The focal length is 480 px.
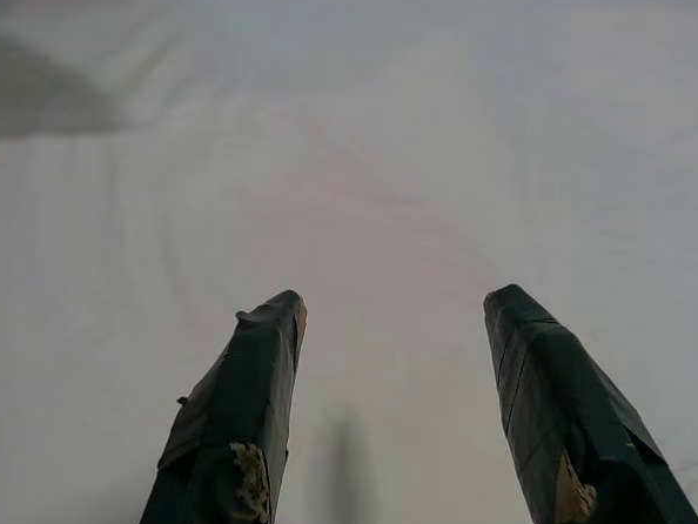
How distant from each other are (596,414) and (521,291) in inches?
1.40

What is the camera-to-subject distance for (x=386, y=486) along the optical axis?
0.642ft

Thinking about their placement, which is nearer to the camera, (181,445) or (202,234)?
(181,445)

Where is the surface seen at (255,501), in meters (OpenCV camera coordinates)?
(-0.013, 0.034, 0.068)

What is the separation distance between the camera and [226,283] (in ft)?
0.81

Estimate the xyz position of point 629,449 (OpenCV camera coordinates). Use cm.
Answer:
(3.6, 2.4, 6.3)

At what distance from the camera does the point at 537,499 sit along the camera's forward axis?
0.08 meters

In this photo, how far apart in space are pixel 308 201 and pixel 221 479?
22.2 centimetres

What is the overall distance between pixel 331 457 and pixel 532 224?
0.569 feet

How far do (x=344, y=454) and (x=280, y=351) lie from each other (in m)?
0.14

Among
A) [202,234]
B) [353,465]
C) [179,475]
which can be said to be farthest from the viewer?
[202,234]

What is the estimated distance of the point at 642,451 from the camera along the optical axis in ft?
0.21

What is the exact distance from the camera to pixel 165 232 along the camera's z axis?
25.8cm

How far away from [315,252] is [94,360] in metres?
0.12

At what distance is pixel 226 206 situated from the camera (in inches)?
10.56

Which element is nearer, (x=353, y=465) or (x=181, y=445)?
(x=181, y=445)

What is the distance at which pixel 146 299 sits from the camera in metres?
0.24

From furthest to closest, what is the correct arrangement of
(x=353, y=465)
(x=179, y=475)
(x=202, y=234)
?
(x=202, y=234) → (x=353, y=465) → (x=179, y=475)

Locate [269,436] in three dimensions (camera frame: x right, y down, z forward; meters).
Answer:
(-0.012, 0.026, 0.071)

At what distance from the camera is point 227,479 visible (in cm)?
6.3

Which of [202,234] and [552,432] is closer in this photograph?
[552,432]

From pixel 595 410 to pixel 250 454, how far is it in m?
0.05

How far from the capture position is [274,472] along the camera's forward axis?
0.244 ft
